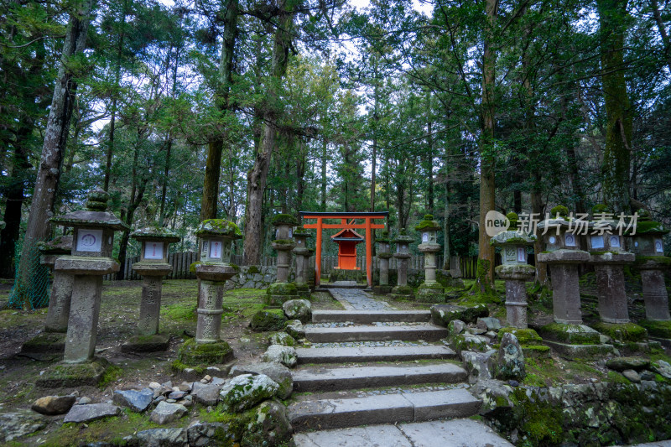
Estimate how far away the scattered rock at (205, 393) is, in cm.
304.3
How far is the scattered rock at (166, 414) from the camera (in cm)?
279.8
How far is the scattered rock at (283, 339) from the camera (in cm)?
446.5
